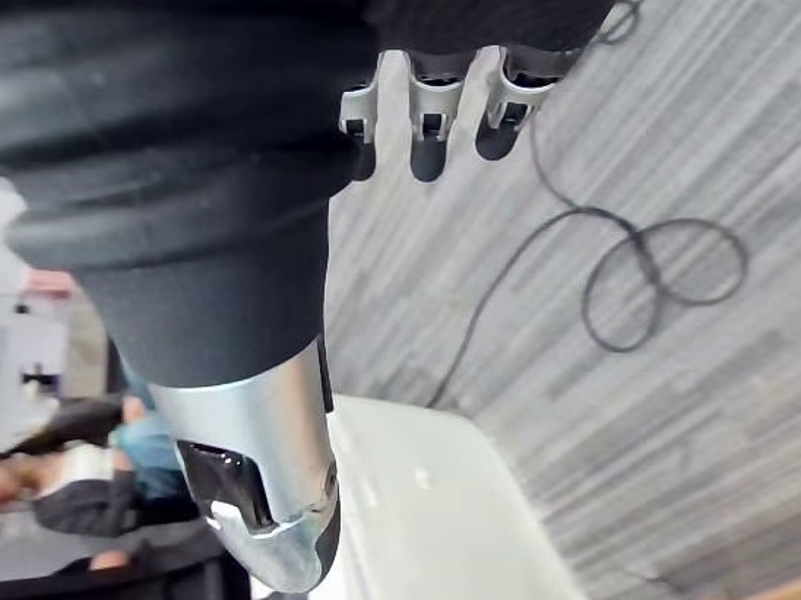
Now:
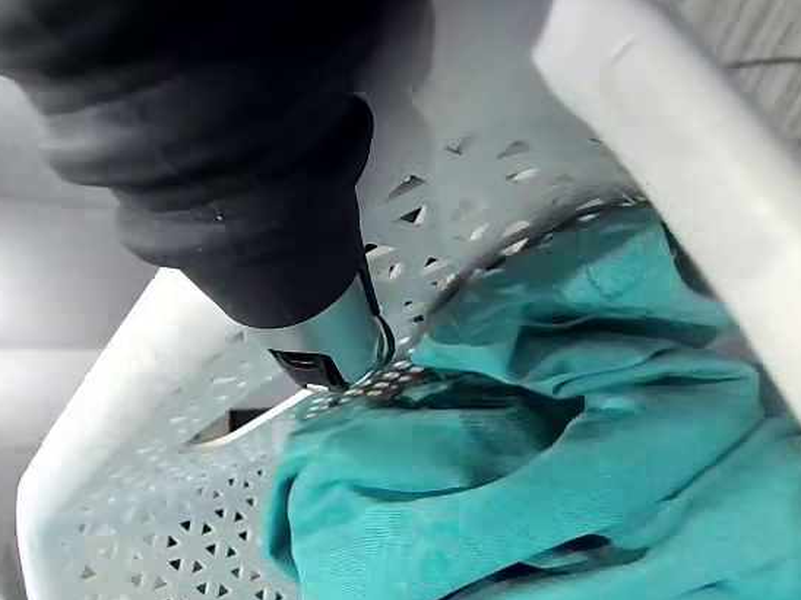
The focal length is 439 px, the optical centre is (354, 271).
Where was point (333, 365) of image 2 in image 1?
on the gripper
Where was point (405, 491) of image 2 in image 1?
out of view
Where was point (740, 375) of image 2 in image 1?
out of view
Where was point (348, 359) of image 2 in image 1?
on the gripper
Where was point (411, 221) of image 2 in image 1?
out of view
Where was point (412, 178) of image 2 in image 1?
out of view
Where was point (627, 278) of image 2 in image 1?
out of view
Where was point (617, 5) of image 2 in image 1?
out of view
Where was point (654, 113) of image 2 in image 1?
out of view
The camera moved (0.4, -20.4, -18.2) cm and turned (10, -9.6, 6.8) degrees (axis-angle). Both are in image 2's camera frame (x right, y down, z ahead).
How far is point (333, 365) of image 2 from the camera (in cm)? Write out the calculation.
Match in image 1: it moves with the camera, so can't triangulate
Depth ≈ 8.5 cm
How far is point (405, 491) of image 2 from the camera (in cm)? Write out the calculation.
Match in image 1: out of view, so can't triangulate
Depth ≈ 13.0 cm
